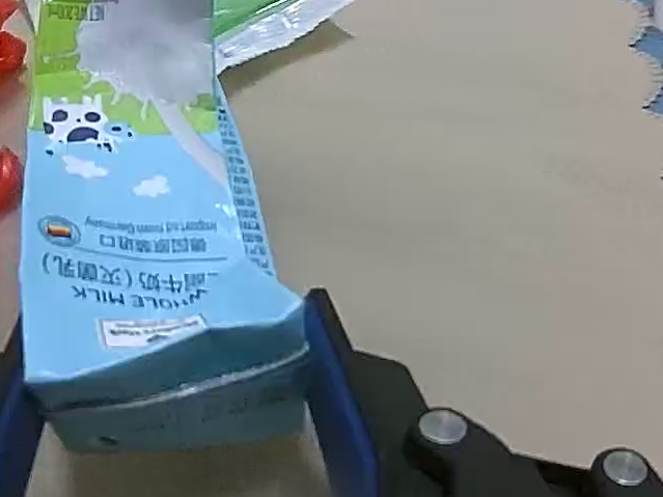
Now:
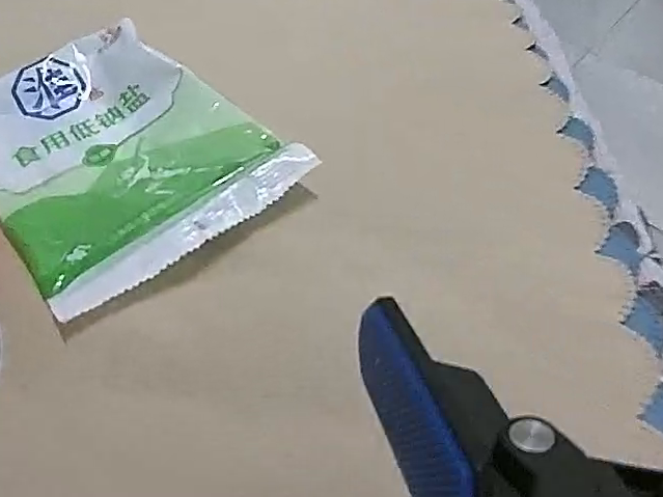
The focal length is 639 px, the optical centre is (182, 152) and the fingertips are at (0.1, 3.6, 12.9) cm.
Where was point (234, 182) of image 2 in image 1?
[266, 16]
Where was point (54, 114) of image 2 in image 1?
out of view
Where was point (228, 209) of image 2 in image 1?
[256, 40]
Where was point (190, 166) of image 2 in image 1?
[229, 7]
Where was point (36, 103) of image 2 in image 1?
out of view
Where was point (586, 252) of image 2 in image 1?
[635, 110]
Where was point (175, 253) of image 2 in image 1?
[198, 78]
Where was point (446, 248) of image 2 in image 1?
[480, 90]
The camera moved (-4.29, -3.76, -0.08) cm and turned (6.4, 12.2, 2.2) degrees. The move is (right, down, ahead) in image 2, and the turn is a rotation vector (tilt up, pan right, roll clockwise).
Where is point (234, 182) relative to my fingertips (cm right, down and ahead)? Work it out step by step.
In image 1: (266, 16)
Lens distortion: small
With the camera's turn undone = (266, 16) rotated by (-6.4, -12.2, -2.2) degrees = (125, 89)
Parallax in x = 125 − 234 = -109 px
Pixels from centre = 125 − 182 = -57 px
Depth = (focal length × move right − pixels from centre × move ahead) ÷ parallax = (639 × (-4.29) − (-57) × (-0.08)) ÷ (-109) = (-2741.31 − 4.56) ÷ (-109) = -2745.87 ÷ (-109) = 25.2 cm
Right of the camera = (x − centre x) × depth ÷ focal length = (234 − 182) × 25.2 ÷ 639 = 2.1 cm
Down from the camera = (y − centre y) × depth ÷ focal length = (182 − 152) × 25.2 ÷ 639 = 1.2 cm
Offset = (right, down, depth) − fingertips = (2.1, 1.2, 25.2) − (0.1, 3.6, 12.9) = (2.0, -2.4, 12.3) cm
Between the fingers? no
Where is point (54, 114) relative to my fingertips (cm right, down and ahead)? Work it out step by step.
In image 1: out of view, so can't triangulate
Estimated depth ≈ 32.5 cm
Right of the camera = (x − centre x) × depth ÷ focal length = (54 − 182) × 32.5 ÷ 639 = -6.5 cm
Down from the camera = (y − centre y) × depth ÷ focal length = (114 − 152) × 32.5 ÷ 639 = -1.9 cm
Offset = (right, down, depth) − fingertips = (-6.5, -1.9, 32.5) − (0.1, 3.6, 12.9) = (-6.6, -5.5, 19.6) cm
Between the fingers? no
